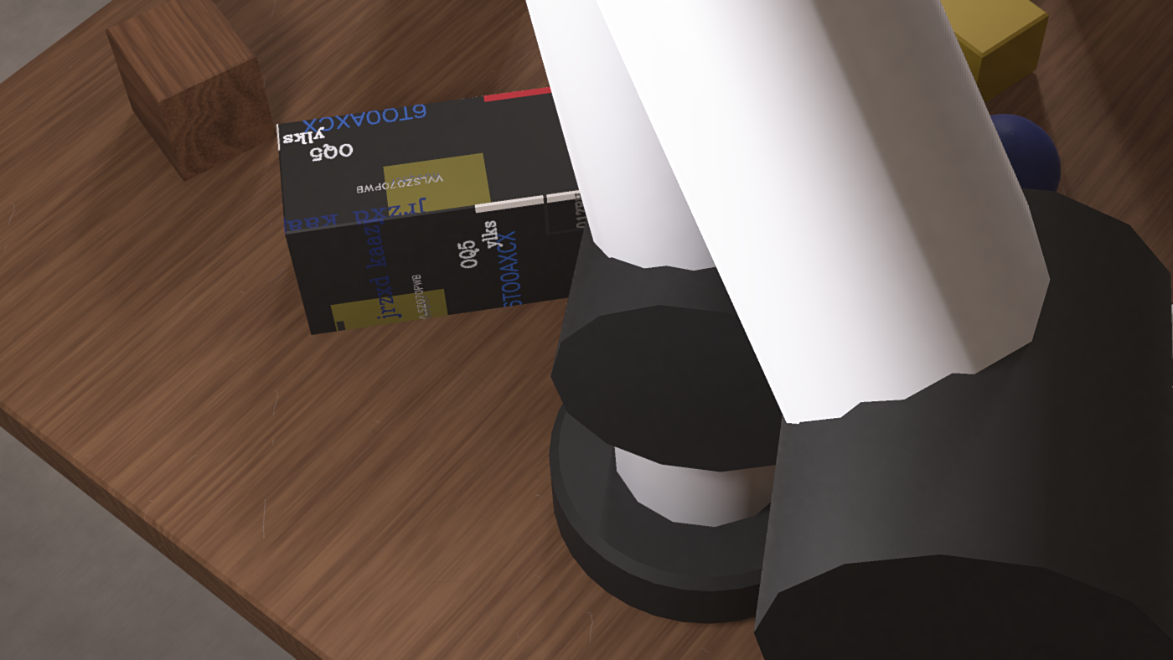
Q1. Checking: how far is the box at x=430, y=209 from my camera right now? Reply in plain English.
A1. Estimated at 748 millimetres.

Q2. How far is the block at x=193, y=84 away from the box at x=430, y=209? Reply in plain English.
A2. 149 millimetres or so.

Q3. Is pixel x=366, y=332 or pixel x=865, y=244 the nearer one? Reply in plain English.
A3. Pixel x=865, y=244.

Q4. Along the camera's viewing axis, how much farther is pixel x=20, y=12 than pixel x=455, y=234? Reply in plain English.
A4. Pixel x=20, y=12 is 1255 millimetres farther back.

Q5. Estimate how far pixel x=446, y=208 lies from pixel x=455, y=234 in the physical scene. Reply in plain English.
A5. Around 17 millimetres, point to point.

Q6. How far away from the viewer does the block at x=193, y=84 sit? Reply in plain English.
A6. Depth: 819 millimetres.

Q7. Depth reading at pixel x=446, y=208? Reply in plain English.
A7. About 749 millimetres.

